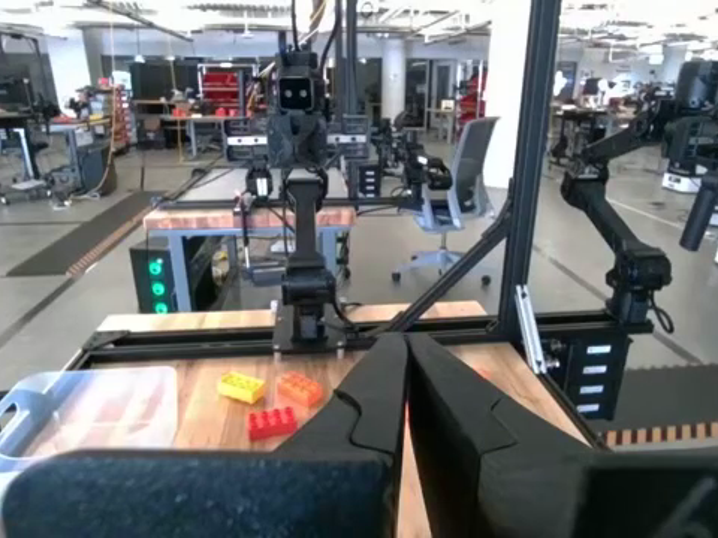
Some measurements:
**How far away from the viewer does pixel (x=681, y=203) sit?
1. 4.92 meters
2. 3.07 meters**
1

**Order pixel (x=172, y=54) and pixel (x=648, y=345) by distance to the camera: which is closest?
1. pixel (x=172, y=54)
2. pixel (x=648, y=345)**
2

**What's the spatial distance between pixel (x=238, y=232) and pixel (x=235, y=420)?
1. 1.17 meters
2. 2.28 meters
3. 4.43 meters**
1

**What's the distance from my viewpoint to pixel (x=355, y=386)?
1. 0.08 meters
2. 0.12 meters
3. 0.03 meters
4. 0.05 meters**
1

**How far into the scene is pixel (x=531, y=106), counting from the camera?
1. 0.47 meters
2. 1.09 meters
3. 1.65 meters
4. 0.72 meters**
4

**What's the camera's distance to pixel (x=238, y=232)?
1. 1.75 meters
2. 0.80 meters
3. 1.18 meters
4. 0.54 meters**
1

